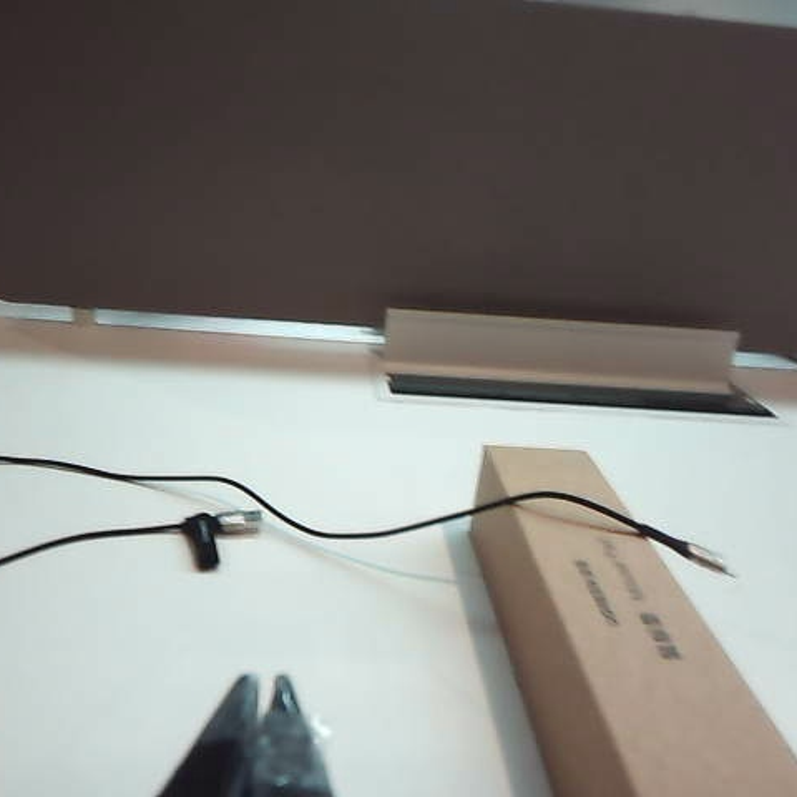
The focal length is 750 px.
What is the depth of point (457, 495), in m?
0.542
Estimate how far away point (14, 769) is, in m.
0.311
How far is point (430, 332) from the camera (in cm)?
77.2
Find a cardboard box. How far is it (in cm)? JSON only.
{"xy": [643, 709], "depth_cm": 28.1}
